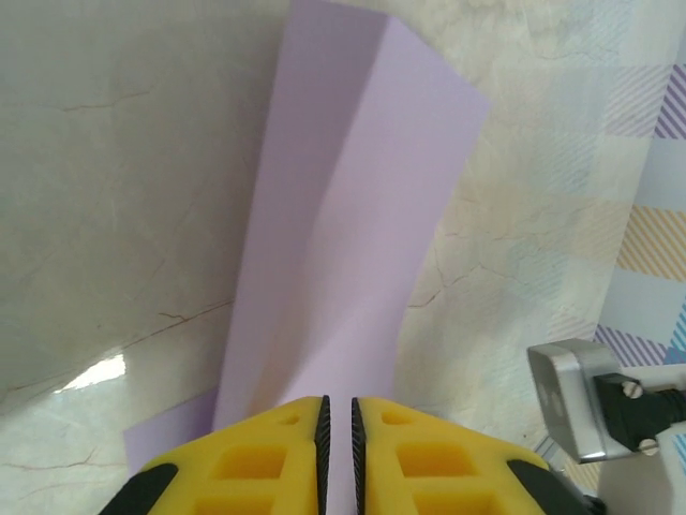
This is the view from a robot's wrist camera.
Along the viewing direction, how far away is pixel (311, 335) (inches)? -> Approximately 5.3 inches.
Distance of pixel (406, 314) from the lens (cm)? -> The camera is 18.9 centimeters from pixel (406, 314).
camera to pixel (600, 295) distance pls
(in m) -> Around 0.516 meters.
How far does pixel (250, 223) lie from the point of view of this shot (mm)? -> Its depth is about 114 millimeters.
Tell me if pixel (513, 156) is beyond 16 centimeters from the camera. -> yes
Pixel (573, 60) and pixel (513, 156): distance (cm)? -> Just about 8.5 centimeters.
